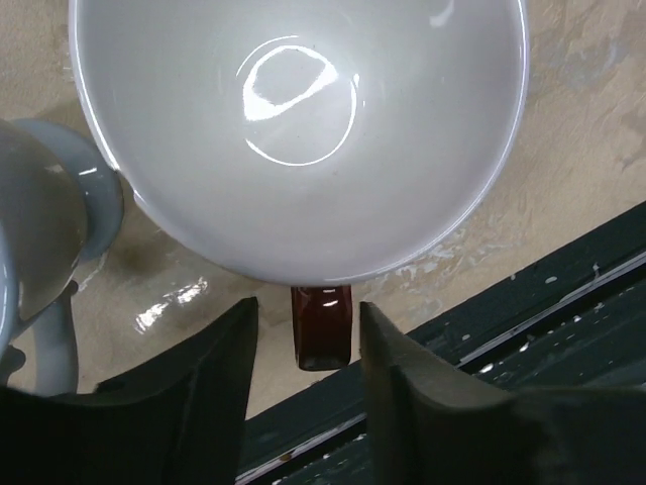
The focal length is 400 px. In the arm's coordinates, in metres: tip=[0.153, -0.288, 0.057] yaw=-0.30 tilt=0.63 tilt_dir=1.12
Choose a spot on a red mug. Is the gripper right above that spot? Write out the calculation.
Red mug: at (323, 338)
Spot straight below the gripper: (307, 310)
Gap right in the image ≈ 0.003 m
Gap up in the image ≈ 0.000 m
Image right, in the arm's axes = (cos(yaw), sin(yaw)) = (cos(-0.30), sin(-0.30)) = (0.955, -0.296)
Image up, in the arm's axes = (-sin(yaw), cos(yaw)) = (0.296, 0.955)
Move = gap right × image right + gap up × image up = 0.003 × (0.955, -0.296) + 0.000 × (0.296, 0.955) = (0.003, -0.001) m
Target = tip + move = (0.153, -0.288) + (0.003, -0.001) = (0.156, -0.289) m
Distance to move = √(0.003² + (-0.001)²) = 0.003 m
Lined up (within 0.02 m)? 0.003 < 0.02, so yes
